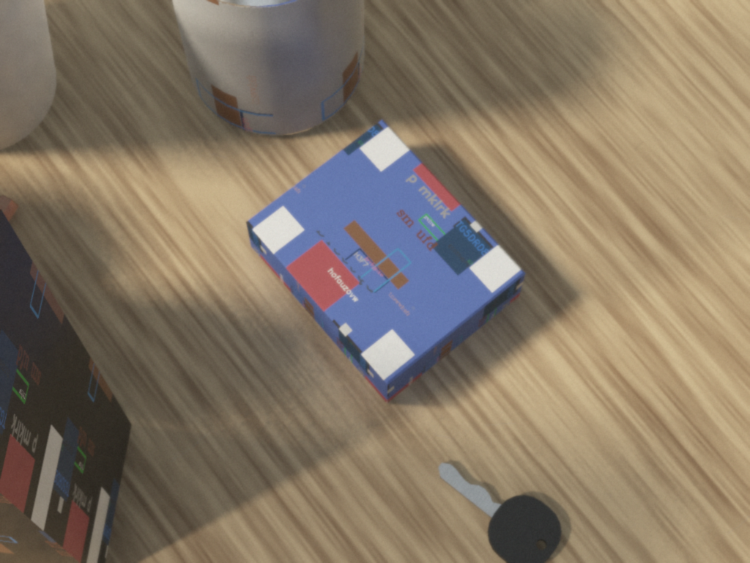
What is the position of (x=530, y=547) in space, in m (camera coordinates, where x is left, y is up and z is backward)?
(-0.058, -0.099, -0.542)

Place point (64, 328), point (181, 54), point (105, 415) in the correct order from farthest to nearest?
1. point (181, 54)
2. point (105, 415)
3. point (64, 328)

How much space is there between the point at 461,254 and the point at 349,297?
0.046 metres

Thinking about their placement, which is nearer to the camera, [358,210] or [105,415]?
[105,415]

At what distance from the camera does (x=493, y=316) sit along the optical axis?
57.5 centimetres

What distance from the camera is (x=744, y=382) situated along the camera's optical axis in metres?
0.568

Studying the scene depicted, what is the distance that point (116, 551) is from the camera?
0.544 m

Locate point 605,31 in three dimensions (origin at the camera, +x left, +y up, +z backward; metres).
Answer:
(-0.099, 0.107, -0.622)

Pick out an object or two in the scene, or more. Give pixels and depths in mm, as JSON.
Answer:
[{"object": "key", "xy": [511, 521], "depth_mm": 545}]

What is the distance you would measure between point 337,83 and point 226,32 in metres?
0.068

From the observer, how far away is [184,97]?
2.003ft

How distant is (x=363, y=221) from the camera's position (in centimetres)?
56.2

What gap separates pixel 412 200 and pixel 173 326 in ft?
0.351

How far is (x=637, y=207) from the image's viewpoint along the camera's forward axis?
23.37 inches

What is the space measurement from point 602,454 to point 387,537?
0.291 ft

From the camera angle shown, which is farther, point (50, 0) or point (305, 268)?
point (50, 0)

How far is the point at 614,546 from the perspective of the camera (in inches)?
21.48

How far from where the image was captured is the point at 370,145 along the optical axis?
57.3cm
